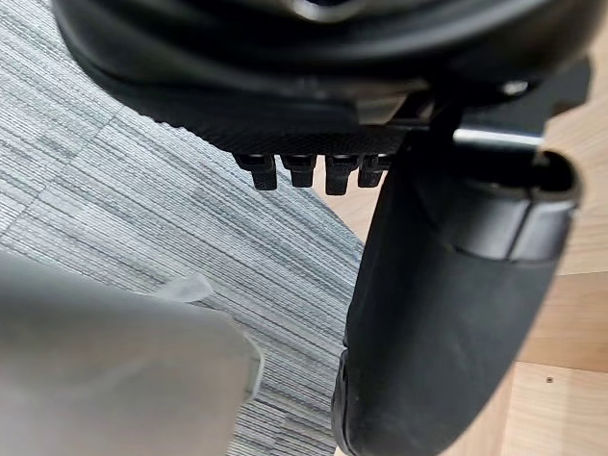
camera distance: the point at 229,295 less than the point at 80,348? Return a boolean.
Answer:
False
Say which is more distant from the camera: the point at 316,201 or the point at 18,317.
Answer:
point at 316,201
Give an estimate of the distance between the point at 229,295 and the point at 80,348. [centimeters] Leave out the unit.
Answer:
40.3
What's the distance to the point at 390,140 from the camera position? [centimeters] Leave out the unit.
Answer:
6.4
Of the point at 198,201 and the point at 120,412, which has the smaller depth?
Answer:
point at 120,412
